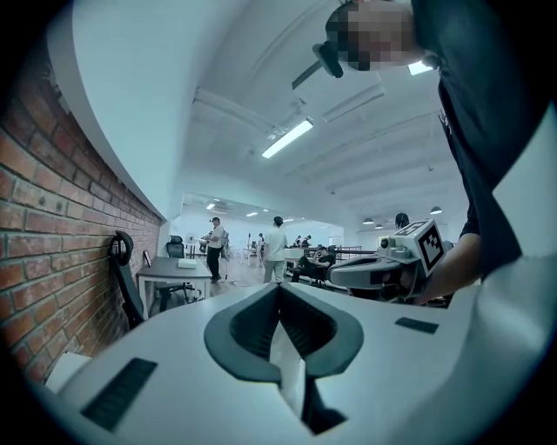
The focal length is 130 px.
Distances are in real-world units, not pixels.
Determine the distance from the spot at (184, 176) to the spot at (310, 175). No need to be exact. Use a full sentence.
The spot at (184, 176) and the spot at (310, 175) sit about 3.5 meters from each other.

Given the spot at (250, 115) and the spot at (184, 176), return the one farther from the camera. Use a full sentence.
Depth comparison of the spot at (250, 115) and the spot at (184, 176): the farther is the spot at (184, 176).

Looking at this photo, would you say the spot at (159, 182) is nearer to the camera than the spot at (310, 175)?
yes

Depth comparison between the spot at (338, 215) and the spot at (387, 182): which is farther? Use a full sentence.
In this photo, of the spot at (338, 215) and the spot at (387, 182), the more distant one is the spot at (338, 215).

